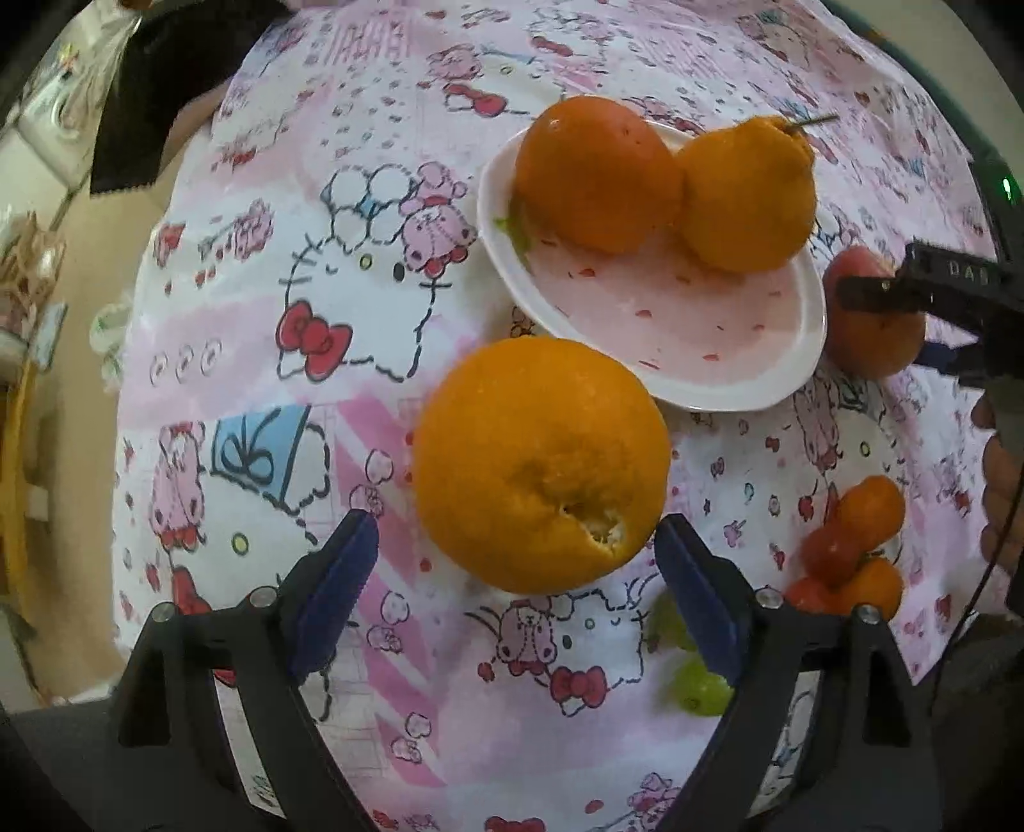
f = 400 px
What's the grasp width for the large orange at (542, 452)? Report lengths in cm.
Probably around 6.8 centimeters.

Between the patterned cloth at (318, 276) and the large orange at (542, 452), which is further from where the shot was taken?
The patterned cloth sits farther back.

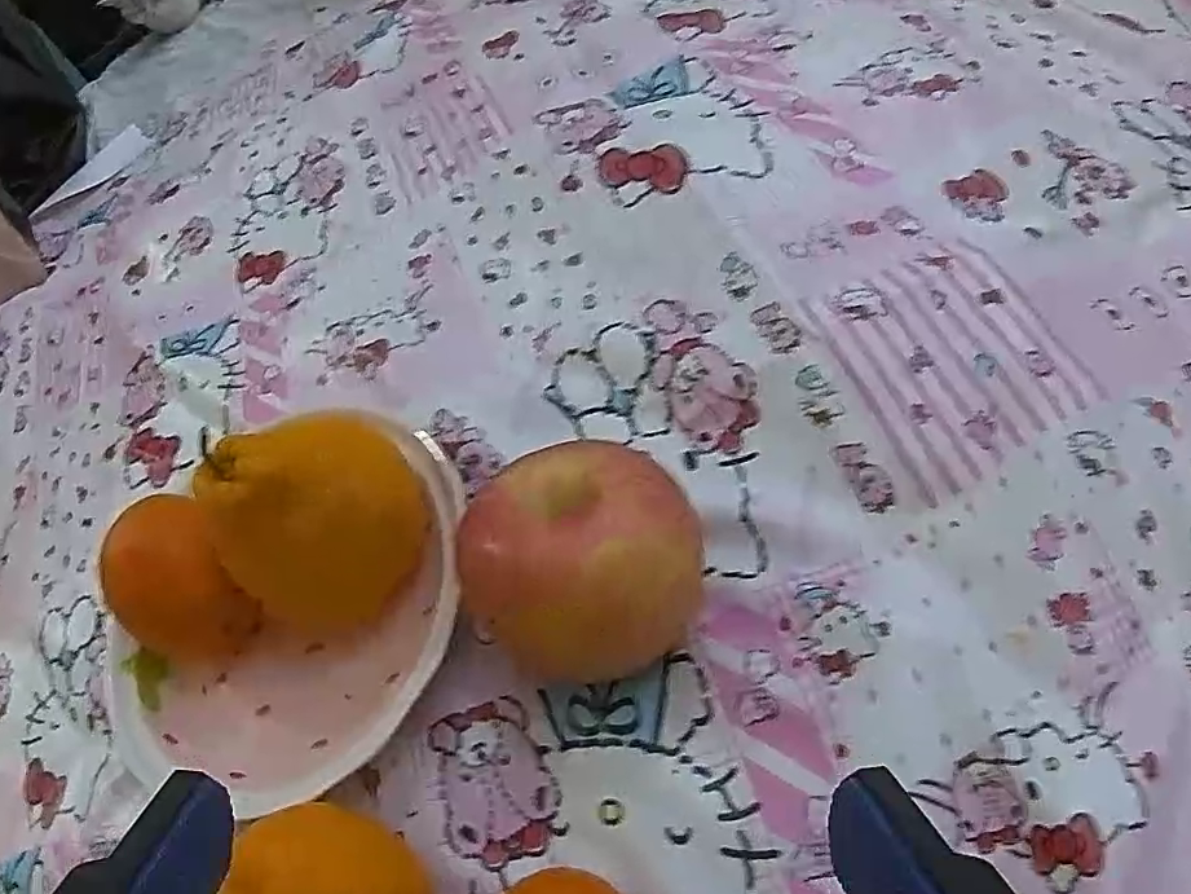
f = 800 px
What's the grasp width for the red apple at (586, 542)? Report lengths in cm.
Probably around 7.9 centimeters.

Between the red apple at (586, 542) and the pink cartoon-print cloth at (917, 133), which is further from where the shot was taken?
The pink cartoon-print cloth sits farther back.

